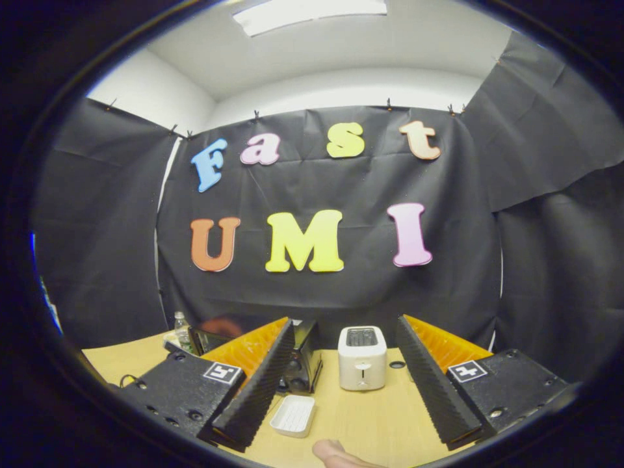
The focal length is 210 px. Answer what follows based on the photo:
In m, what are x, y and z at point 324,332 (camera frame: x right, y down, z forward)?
(0.040, 0.473, 0.796)

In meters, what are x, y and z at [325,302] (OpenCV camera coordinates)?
(0.053, 0.323, 0.824)

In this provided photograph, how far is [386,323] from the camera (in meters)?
0.747

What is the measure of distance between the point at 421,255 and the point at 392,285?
0.613 ft

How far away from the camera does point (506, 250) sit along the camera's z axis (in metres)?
0.596

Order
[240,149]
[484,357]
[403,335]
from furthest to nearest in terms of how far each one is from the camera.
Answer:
[240,149]
[403,335]
[484,357]

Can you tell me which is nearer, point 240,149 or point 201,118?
point 240,149

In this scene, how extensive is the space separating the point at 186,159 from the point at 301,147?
33.97 inches

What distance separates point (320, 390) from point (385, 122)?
134.7 cm

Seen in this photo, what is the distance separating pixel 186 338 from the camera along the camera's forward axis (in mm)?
484

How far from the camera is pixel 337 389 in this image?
1.344 feet

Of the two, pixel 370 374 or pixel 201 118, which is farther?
pixel 201 118

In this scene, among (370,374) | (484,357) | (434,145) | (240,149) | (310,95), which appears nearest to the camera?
(484,357)

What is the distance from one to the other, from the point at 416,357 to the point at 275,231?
0.891 meters

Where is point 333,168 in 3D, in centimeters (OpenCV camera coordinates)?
(9.4, -35.5, 94.2)

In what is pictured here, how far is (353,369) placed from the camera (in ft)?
1.309

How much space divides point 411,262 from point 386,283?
139 millimetres

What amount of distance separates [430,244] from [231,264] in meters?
0.917

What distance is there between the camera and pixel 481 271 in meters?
0.669

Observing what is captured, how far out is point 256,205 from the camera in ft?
3.267

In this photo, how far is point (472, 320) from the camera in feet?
2.116

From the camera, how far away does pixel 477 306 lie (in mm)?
651

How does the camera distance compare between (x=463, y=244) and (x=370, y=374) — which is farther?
(x=463, y=244)
